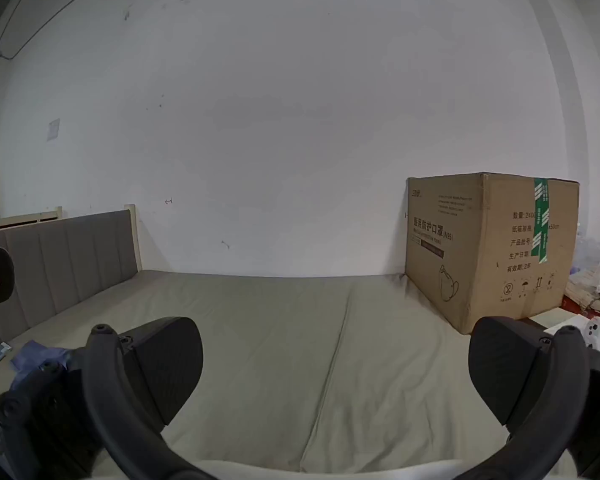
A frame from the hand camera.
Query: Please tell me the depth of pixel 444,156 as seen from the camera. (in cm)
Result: 102.2 centimeters.
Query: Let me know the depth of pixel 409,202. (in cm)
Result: 109.2 centimeters.
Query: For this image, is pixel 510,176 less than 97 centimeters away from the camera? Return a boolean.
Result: True
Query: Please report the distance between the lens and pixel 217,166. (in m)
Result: 1.134 meters.
